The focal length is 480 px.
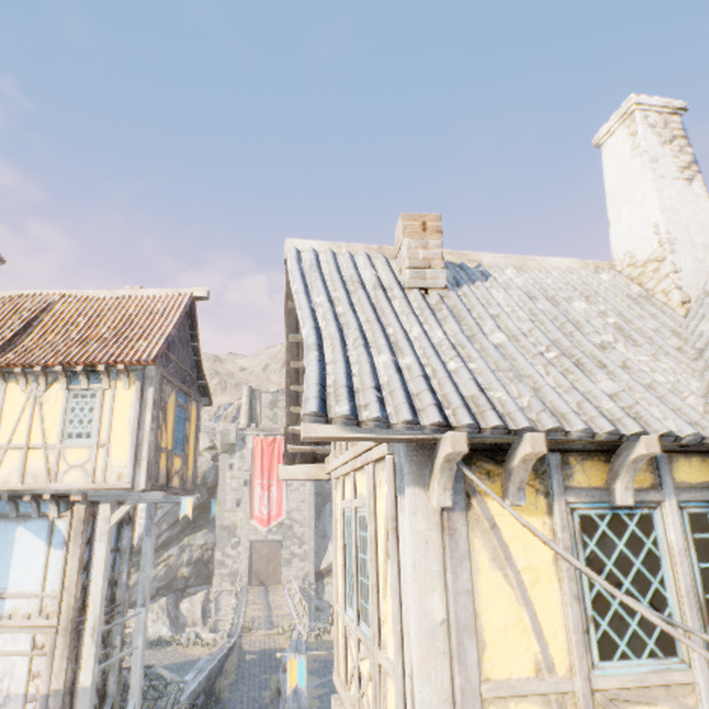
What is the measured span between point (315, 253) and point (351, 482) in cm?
312

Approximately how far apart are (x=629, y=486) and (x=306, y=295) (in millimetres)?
3684

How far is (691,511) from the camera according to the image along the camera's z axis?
14.6ft

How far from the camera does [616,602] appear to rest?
407 cm

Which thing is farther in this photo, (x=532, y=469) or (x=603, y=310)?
(x=603, y=310)

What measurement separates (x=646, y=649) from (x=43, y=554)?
12213 mm

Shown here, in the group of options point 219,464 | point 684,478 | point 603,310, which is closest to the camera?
point 684,478

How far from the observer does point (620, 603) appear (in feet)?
13.3

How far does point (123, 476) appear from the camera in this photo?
11.0 metres

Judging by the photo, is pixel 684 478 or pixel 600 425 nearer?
pixel 600 425

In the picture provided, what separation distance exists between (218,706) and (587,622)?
1976 cm

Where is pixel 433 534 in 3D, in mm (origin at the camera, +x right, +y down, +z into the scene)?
(646, 1505, 3976)

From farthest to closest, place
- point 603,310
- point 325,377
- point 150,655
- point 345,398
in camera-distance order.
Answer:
1. point 150,655
2. point 603,310
3. point 325,377
4. point 345,398

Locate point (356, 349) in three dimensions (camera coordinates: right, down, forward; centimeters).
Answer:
(1, -3, 462)

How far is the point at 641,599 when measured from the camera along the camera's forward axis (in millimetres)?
4118

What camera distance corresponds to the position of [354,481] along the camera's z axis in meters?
6.05

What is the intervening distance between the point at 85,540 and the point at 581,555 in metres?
11.2

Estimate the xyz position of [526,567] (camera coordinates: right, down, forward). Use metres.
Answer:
(1.43, 1.79, 4.01)

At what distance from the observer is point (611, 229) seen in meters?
7.88

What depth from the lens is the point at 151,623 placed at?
3868 cm

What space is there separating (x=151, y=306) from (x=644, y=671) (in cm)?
1368

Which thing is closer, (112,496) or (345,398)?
(345,398)

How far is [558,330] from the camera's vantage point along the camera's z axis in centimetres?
560
